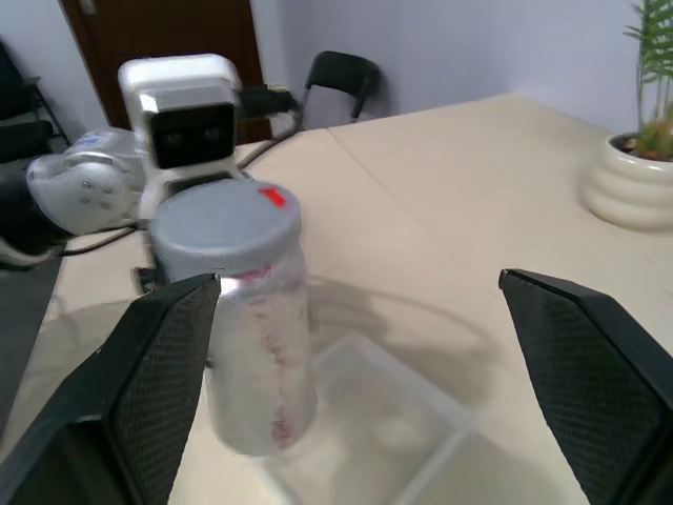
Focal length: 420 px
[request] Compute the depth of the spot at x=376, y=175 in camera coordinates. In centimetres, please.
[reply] Approximately 58.6 cm.
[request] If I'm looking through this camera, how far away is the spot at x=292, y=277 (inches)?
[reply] Looks like 5.9 in.
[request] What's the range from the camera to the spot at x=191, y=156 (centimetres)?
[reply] About 20.3 cm from the camera.
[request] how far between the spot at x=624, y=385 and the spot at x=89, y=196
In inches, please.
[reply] Looks like 11.6 in.
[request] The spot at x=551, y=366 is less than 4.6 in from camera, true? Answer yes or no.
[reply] yes
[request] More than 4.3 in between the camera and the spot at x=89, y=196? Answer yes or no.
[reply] yes
